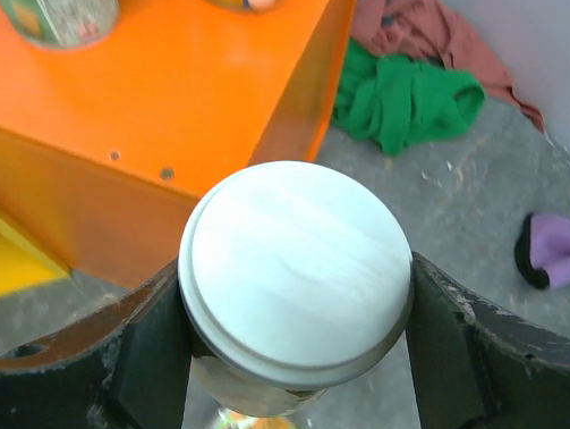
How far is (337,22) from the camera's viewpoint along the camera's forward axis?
0.423m

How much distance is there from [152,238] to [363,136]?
0.410 m

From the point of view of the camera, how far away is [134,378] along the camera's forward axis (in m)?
0.087

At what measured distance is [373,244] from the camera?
12.5 centimetres

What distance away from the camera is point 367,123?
0.650m

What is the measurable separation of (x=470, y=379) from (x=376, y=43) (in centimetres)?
70.4

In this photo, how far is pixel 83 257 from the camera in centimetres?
48.9

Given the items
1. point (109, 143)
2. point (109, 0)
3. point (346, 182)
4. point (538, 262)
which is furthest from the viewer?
point (538, 262)

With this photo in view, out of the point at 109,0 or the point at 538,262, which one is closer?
the point at 109,0

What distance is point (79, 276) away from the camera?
0.569 metres

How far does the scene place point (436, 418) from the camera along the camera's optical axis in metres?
0.103

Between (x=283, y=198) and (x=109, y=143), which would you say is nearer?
(x=283, y=198)

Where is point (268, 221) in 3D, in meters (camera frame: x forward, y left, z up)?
(0.123, 0.005, -0.002)

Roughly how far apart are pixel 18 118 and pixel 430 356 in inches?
10.01

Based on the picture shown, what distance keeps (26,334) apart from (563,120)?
856 mm

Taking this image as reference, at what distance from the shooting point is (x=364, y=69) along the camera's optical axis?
69.4 centimetres

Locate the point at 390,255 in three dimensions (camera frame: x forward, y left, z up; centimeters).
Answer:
(12.4, -3.0, -1.2)

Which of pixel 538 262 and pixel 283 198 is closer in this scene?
pixel 283 198

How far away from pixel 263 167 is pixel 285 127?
0.208 meters

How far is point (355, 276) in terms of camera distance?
0.390 feet

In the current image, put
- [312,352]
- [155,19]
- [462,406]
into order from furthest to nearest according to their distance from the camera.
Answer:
[155,19] → [312,352] → [462,406]

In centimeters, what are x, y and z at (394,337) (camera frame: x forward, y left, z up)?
(11.5, -2.9, -3.2)

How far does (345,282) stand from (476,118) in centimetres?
68.9
